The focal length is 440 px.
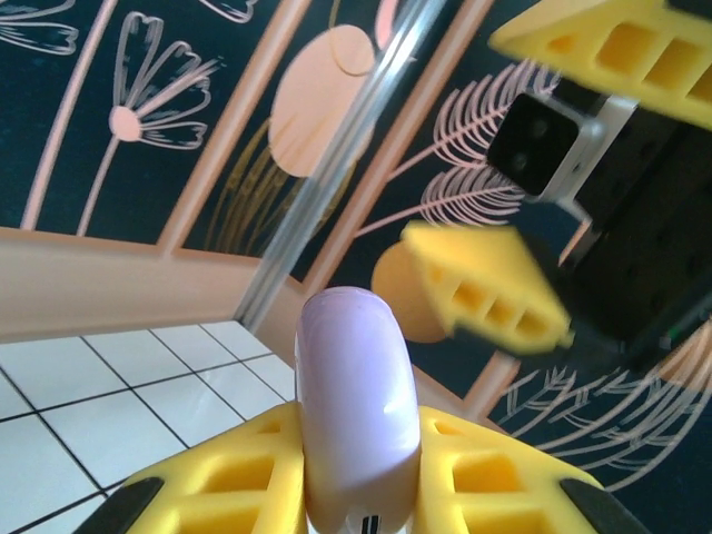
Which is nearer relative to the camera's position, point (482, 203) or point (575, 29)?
point (575, 29)

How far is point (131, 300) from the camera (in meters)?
0.60

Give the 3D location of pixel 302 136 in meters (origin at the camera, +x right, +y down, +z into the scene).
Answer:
(-0.083, -0.214, 0.706)

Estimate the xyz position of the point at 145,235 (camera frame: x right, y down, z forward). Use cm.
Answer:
(-26.5, -4.3, 55.6)

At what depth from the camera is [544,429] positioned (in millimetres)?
662

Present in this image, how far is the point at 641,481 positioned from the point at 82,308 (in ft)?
2.56

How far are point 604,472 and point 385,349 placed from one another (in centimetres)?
71.6

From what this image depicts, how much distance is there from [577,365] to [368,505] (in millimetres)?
119

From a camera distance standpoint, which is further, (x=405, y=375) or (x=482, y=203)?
(x=482, y=203)

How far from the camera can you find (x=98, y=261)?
0.52 meters

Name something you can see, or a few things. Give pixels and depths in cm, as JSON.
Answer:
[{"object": "lilac case", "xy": [354, 367], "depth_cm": 7.2}]

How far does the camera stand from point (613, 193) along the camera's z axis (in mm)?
171

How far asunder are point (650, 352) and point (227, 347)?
616mm

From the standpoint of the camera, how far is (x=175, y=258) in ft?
2.05

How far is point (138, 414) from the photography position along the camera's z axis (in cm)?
45.0

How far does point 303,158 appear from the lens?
29.29 inches

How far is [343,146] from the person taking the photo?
783mm

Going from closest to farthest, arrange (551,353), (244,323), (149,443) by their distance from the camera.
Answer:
(551,353) < (149,443) < (244,323)
